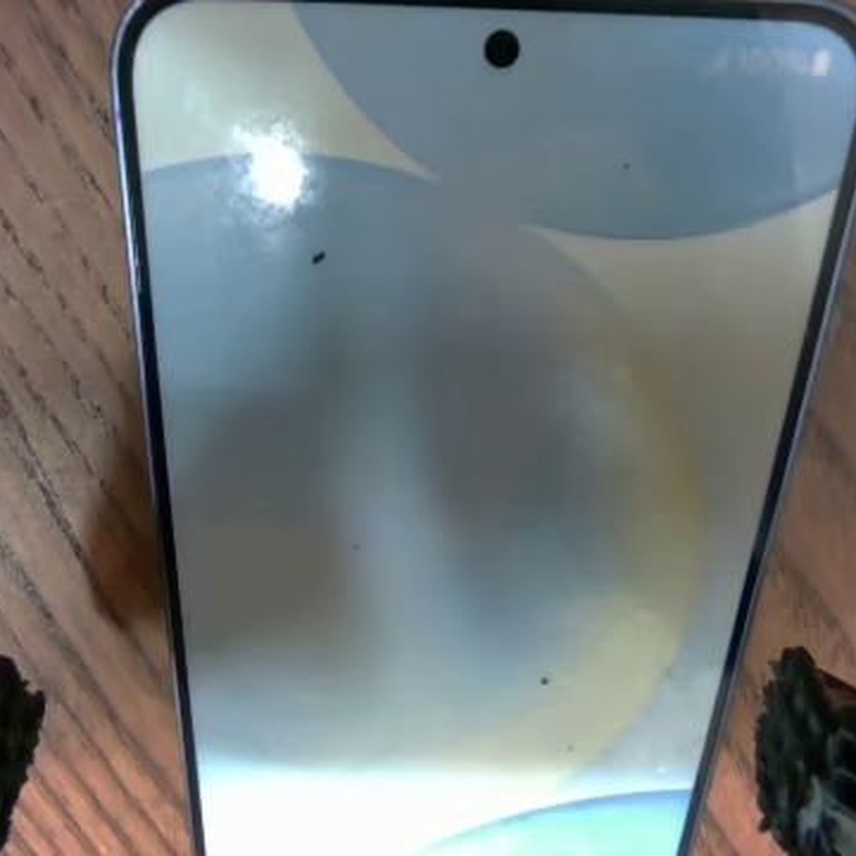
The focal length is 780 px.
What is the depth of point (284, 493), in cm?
9.3
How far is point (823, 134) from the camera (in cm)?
7.8
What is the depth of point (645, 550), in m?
0.097
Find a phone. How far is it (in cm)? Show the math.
Location: (474, 429)
Opposite edges: (148, 428), (802, 428)
Size in the image = 802 - 148 = 654 px
True size: about 7.8 cm
Distance from the camera = focal length * true size / size in the image = 780 * 7.8 / 654 = 9.3 cm
